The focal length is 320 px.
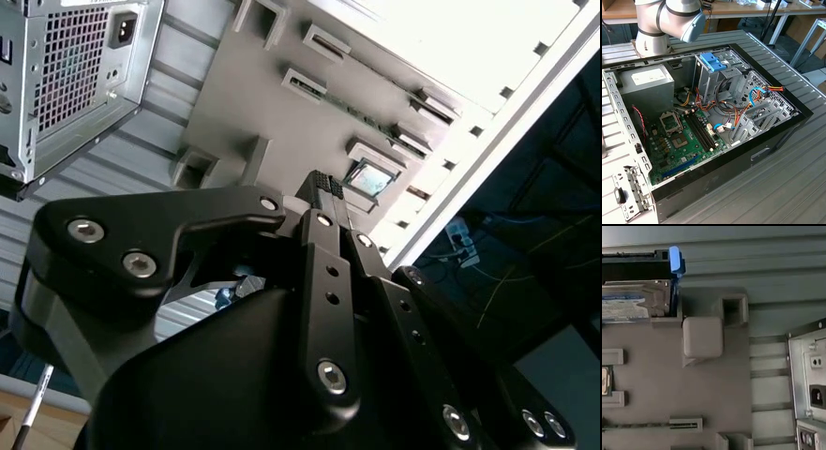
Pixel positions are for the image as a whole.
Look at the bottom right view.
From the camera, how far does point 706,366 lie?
366mm

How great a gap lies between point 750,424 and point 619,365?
0.166 metres

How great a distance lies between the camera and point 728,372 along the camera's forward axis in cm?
37.0

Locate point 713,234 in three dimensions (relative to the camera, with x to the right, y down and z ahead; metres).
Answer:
(-0.002, -0.124, 0.392)

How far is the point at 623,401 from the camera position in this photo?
0.335 m

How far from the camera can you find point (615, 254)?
8.50 inches

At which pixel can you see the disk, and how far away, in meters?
(612, 298), 0.246 meters

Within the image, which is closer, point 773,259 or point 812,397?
point 812,397

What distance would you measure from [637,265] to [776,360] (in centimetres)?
22.5

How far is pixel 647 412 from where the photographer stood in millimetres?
349

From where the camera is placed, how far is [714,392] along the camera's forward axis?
1.195ft

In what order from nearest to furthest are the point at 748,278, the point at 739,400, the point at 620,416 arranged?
the point at 620,416, the point at 739,400, the point at 748,278

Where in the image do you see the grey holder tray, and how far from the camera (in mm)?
(654, 381), 354 mm

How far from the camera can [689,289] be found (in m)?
0.375

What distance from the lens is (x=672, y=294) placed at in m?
0.258

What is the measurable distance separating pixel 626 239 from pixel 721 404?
8.91 inches

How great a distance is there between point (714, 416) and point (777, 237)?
22.8 cm

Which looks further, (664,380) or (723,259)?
(723,259)

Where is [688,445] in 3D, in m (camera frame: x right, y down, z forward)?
(-0.029, 0.123, 0.352)
